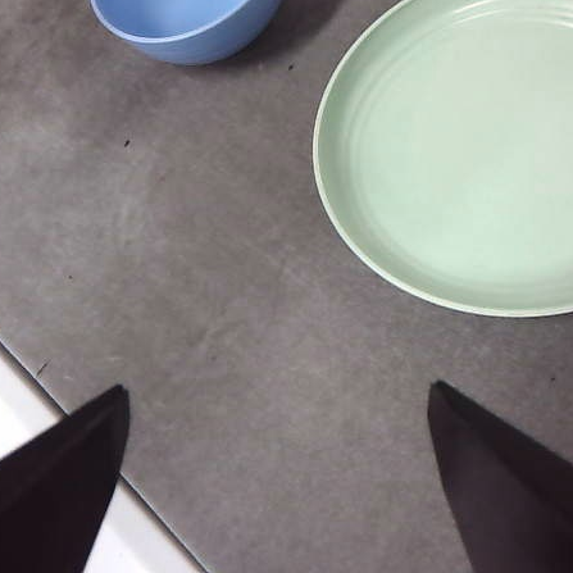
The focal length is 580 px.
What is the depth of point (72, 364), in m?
0.351
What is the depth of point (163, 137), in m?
0.387
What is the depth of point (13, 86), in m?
0.448
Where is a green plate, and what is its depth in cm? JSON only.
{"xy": [496, 130], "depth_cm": 31.7}
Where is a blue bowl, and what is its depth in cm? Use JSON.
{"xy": [183, 9], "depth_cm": 41.5}
